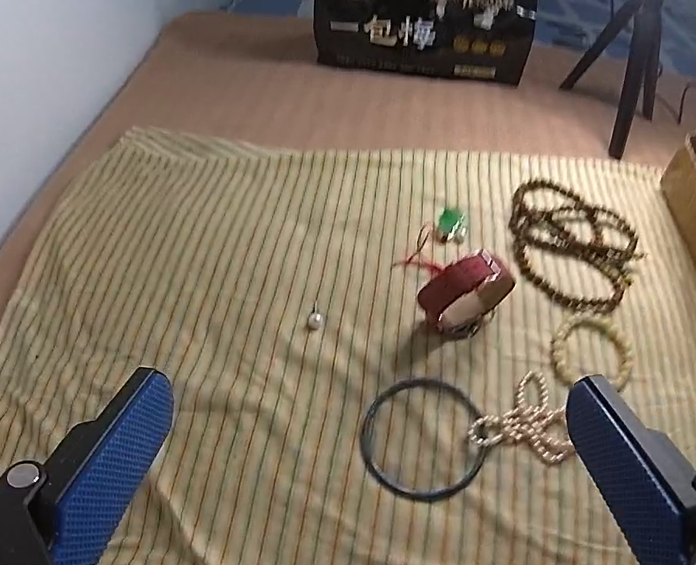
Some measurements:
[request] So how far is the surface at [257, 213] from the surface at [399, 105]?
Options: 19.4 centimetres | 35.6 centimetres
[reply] 19.4 centimetres
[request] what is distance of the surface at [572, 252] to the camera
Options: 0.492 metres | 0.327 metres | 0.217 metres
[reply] 0.327 metres
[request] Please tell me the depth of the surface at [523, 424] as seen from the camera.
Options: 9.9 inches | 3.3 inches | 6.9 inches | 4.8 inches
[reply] 9.9 inches
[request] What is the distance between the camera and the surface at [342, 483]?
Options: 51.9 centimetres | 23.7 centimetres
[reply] 23.7 centimetres
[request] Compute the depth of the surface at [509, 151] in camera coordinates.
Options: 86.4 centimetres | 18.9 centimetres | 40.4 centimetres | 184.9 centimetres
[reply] 40.4 centimetres
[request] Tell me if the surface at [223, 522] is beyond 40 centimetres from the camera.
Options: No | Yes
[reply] No
